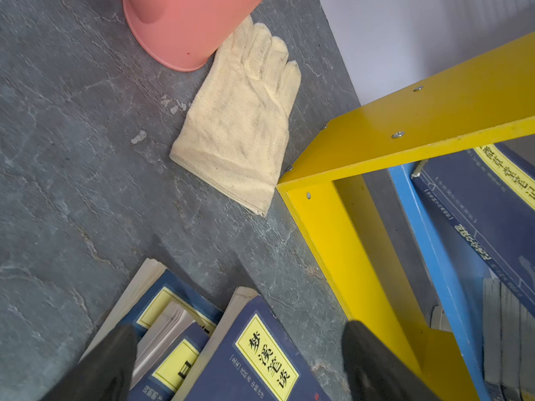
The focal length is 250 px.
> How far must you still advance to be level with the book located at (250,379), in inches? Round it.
It's 3 in.
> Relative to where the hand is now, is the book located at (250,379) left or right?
Should be right.
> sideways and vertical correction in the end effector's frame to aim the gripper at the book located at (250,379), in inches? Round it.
It's 1 in right and 6 in down in the gripper's frame.
